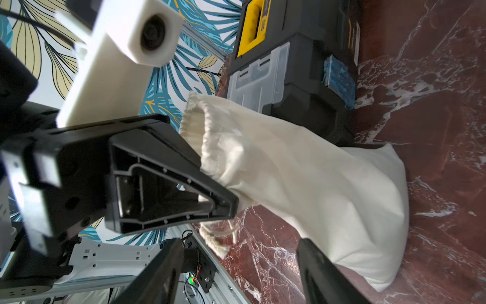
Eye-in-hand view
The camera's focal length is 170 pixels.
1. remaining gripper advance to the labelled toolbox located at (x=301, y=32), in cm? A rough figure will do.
20 cm.
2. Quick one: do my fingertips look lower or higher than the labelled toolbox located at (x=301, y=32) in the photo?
Lower.
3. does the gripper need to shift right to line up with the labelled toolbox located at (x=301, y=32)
Yes.
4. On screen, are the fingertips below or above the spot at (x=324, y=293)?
Above.
